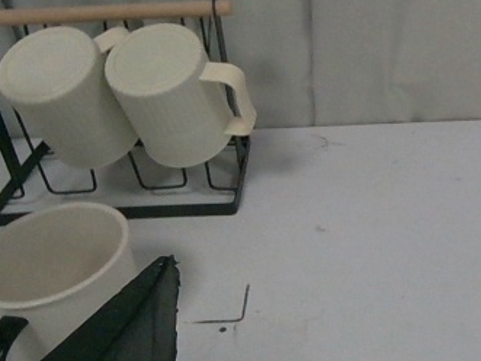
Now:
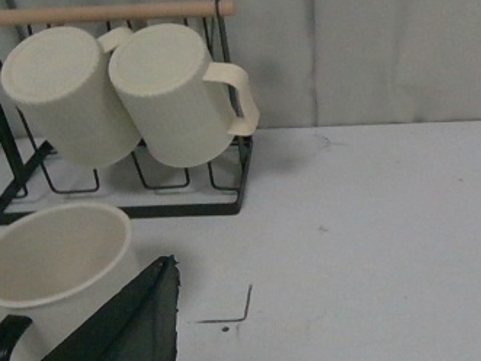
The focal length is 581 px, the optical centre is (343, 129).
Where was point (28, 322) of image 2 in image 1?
[24, 323]
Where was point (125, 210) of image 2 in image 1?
[122, 210]
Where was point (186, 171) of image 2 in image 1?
[183, 171]
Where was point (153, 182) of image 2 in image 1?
[150, 182]
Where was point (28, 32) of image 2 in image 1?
[24, 33]
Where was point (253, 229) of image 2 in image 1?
[251, 229]
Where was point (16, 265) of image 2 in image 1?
[12, 266]
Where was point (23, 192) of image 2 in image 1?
[20, 193]
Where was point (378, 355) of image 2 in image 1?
[376, 356]
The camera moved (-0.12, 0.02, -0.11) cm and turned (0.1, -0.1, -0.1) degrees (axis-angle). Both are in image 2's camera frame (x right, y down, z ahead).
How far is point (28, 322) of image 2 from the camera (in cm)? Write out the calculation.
Same point in image 1: (24, 323)
Lens distortion: small
Corrected for the turn = (24, 323) rotated by (-0.1, 0.1, 0.1) degrees = (25, 323)
Parallax in x = 25 - 28 = -3 px, too small to triangulate
Depth by eye ≈ 32.8 cm
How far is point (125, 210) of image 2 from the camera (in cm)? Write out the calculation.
Same point in image 1: (122, 210)
Lens distortion: small
Corrected for the turn = (122, 210) rotated by (-0.1, 0.1, 0.1) degrees = (123, 211)
Parallax in x = 123 - 125 = -2 px, too small to triangulate
Depth by eye ≈ 52.5 cm
